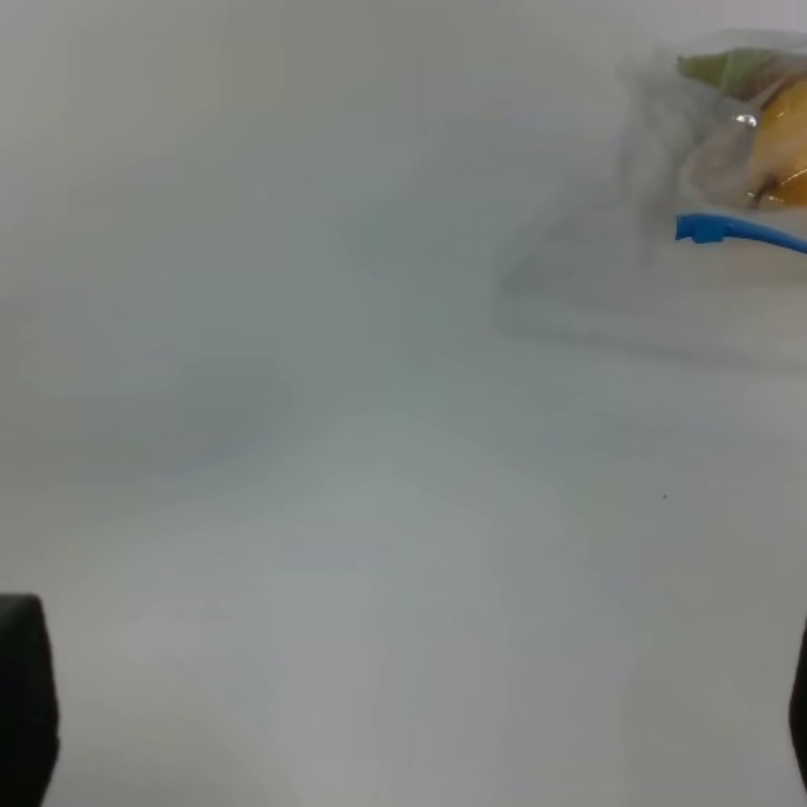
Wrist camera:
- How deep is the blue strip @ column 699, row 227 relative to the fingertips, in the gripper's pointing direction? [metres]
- approx. 0.375 m
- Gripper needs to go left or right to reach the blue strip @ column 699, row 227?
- right
